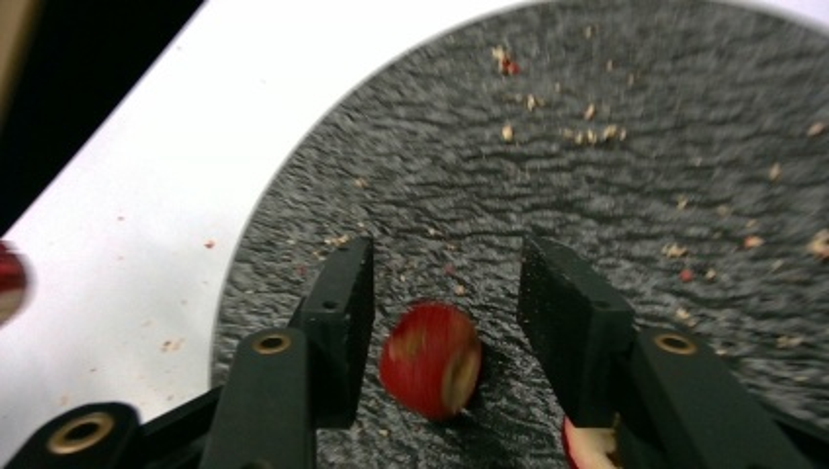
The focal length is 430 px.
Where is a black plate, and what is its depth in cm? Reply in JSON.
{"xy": [698, 73], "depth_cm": 12.3}
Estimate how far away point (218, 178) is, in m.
0.25
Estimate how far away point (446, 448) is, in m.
0.12
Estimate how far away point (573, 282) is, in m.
0.08
